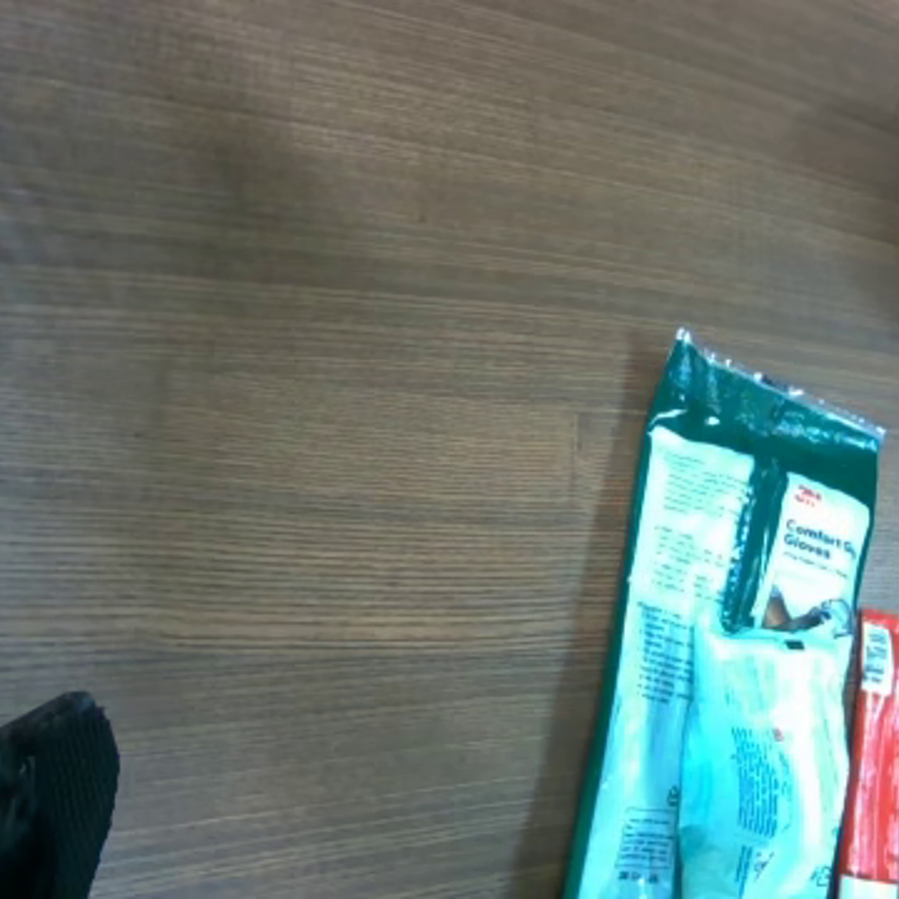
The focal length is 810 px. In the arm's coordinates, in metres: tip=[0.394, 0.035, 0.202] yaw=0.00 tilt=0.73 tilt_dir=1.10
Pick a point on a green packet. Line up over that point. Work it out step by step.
Green packet: pixel (710, 815)
Spot straight below the gripper: (303, 643)
Error right in the image ≈ 0.152 m
Error up in the image ≈ -0.065 m
Image right, in the arm's axes = (cos(yaw), sin(yaw)) = (cos(0.00), sin(0.00)) = (1.000, 0.000)
Image up, in the arm's axes = (-sin(yaw), cos(yaw)) = (0.000, 1.000)
Move = error right × image right + error up × image up = 0.152 × (1.000, 0.000) + (-0.065) × (0.000, 1.000) = (0.152, -0.065) m
New position = tip + move = (0.394, 0.035) + (0.152, -0.065) = (0.546, -0.030) m
Distance to move = √(0.152² + (-0.065)²) = 0.165 m
Lined up already (within 0.02 m)? 0.165 ≥ 0.02, so no
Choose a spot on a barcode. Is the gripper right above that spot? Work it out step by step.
Barcode: pixel (875, 635)
Spot straight below the gripper: (303, 643)
Error right in the image ≈ 0.270 m
Error up in the image ≈ 0.001 m
Image right, in the arm's axes = (cos(yaw), sin(yaw)) = (cos(0.00), sin(0.00)) = (1.000, 0.000)
Image up, in the arm's axes = (-sin(yaw), cos(yaw)) = (0.000, 1.000)
Move = error right × image right + error up × image up = 0.270 × (1.000, 0.000) + 0.001 × (0.000, 1.000) = (0.270, 0.001) m
New position = tip + move = (0.394, 0.035) + (0.270, 0.001) = (0.664, 0.036) m
Distance to move = √(0.270² + 0.001²) = 0.270 m
Lined up (within 0.02 m)? 0.270 ≥ 0.02, so no
